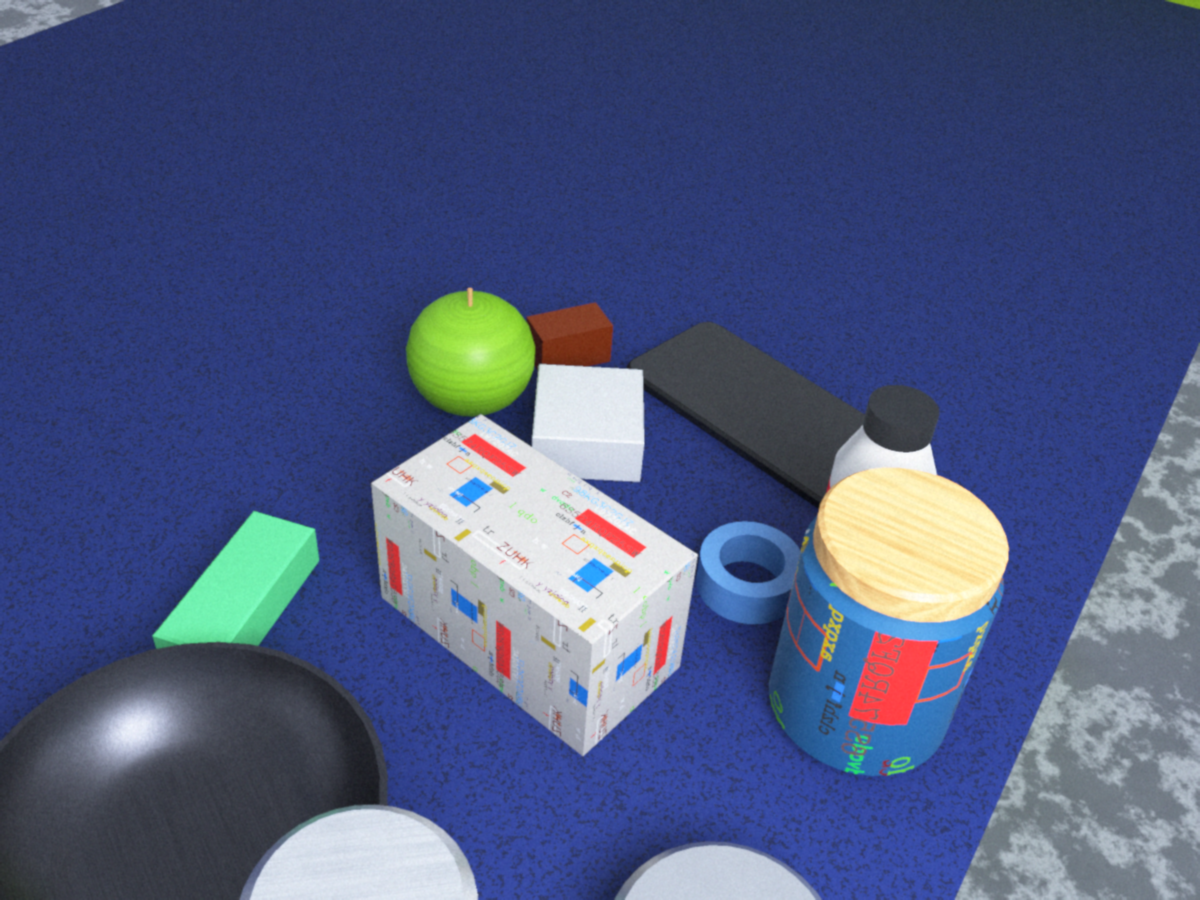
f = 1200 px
### I need to know: is the box at 591,420 over 10 in from the camera?
yes

### what depth is the block at 244,585 at
Answer in inches. Digits only.
21.3

### What's the camera's distance to the point at 604,6? Answer in inches. Digits only.
44.7

### Say the depth of the jar at 886,619. Answer in inches. Digits only.
17.7

